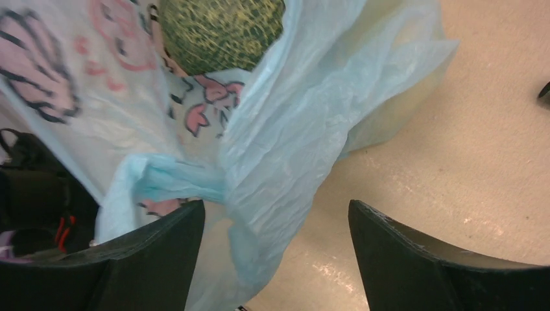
Input: From fingertips to the bumpy green ball, what's the distance? (in metres)
Output: 0.12 metres
